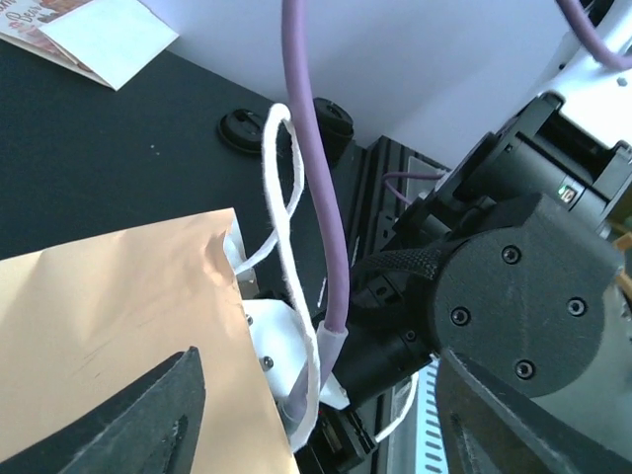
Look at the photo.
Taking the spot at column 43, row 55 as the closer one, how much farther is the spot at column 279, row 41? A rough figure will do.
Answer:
Around 13 centimetres, I think.
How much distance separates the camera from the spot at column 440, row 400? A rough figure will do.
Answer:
It's roughly 9 centimetres from the lens.
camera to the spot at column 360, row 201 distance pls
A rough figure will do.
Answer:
It's about 61 centimetres away.
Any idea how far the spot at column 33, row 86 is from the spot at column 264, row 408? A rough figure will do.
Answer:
Just about 54 centimetres.
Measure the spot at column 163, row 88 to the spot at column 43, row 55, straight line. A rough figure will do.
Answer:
About 15 centimetres.
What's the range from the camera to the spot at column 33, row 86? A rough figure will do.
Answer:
Close to 48 centimetres.
